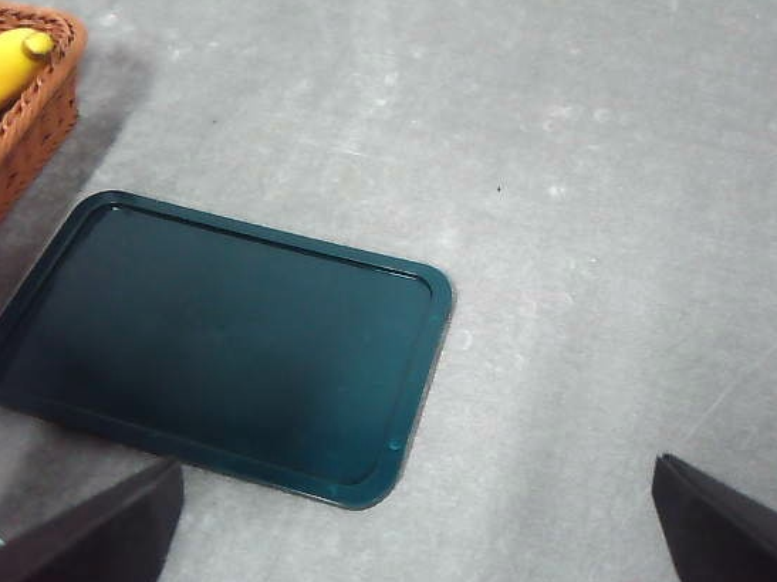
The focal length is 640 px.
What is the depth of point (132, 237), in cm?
44.0
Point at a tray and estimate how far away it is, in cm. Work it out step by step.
Location: (222, 339)
Edges: (22, 283), (425, 398)
Span in the image = sqrt((425 - 22)^2 + (398 - 283)^2) = 419 px
Actual span: about 27.3 cm
Depth = focal length * actual span / span in the image = 640 * 27.3 / 419 = 41.7 cm
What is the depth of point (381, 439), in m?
0.37
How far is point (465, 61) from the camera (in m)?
0.53
